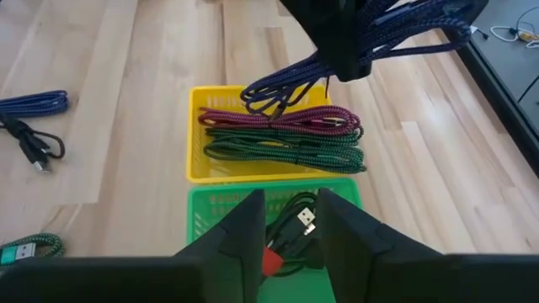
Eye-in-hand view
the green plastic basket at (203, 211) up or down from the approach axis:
down
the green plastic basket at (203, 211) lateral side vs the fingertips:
left
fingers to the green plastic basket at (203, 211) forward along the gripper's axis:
11.9 cm
